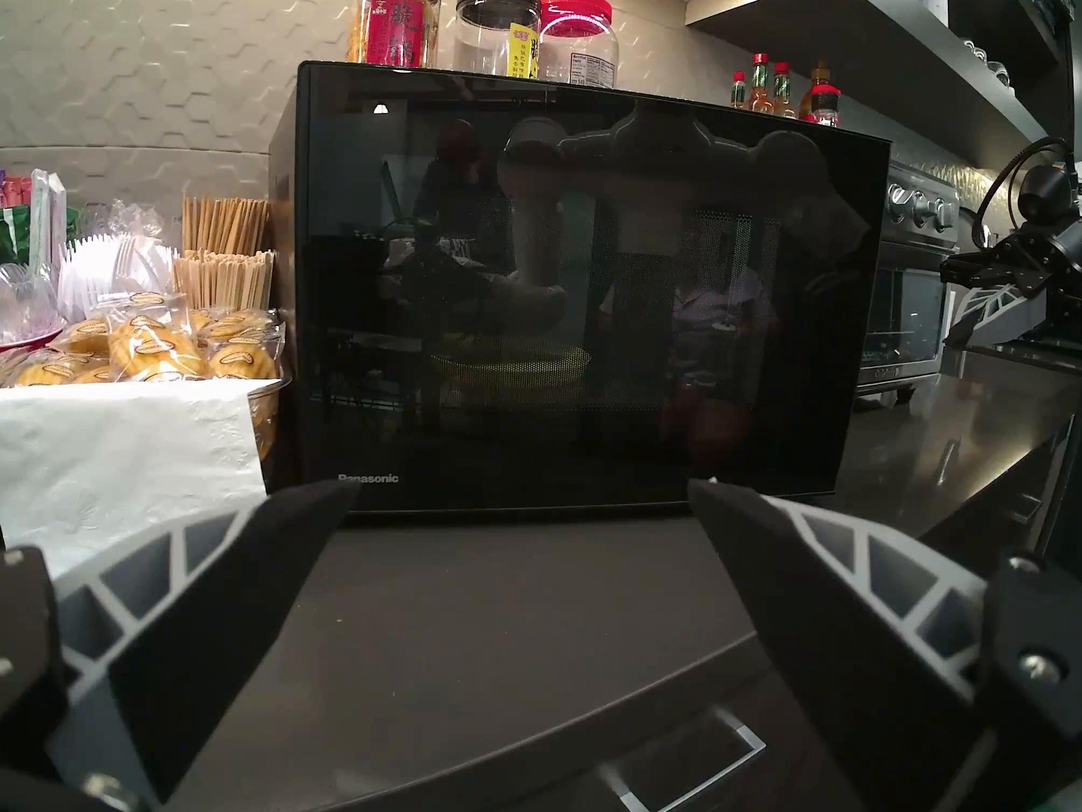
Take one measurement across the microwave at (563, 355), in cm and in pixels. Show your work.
Real size ~ 29.0 cm
Edges: (551, 511), (584, 86)
Apparent size = sqrt((584 - 551)**2 + (511 - 86)**2) = 426 px
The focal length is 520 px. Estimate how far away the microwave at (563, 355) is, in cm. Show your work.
Depth = focal length * real size / apparent size = 520 * 29.0 / 426 = 35.4 cm
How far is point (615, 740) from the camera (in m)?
0.237
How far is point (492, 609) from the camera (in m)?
0.292
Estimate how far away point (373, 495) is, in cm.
35.4
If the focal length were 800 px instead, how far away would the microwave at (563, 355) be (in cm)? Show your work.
Depth = focal length * real size / apparent size = 800 * 29.0 / 426 = 54.5 cm
